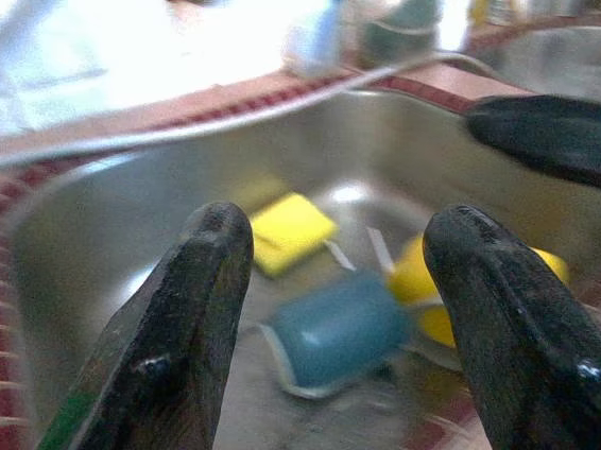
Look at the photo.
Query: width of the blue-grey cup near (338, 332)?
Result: I'd put it at 6.9 cm.
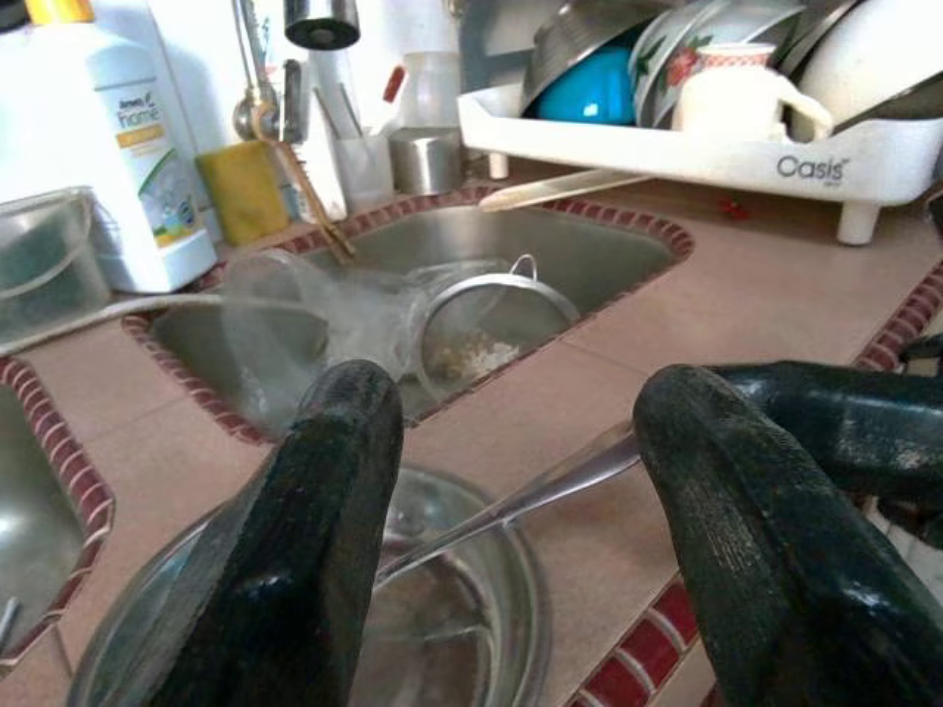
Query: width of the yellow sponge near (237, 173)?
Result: I'd put it at 6.4 cm.
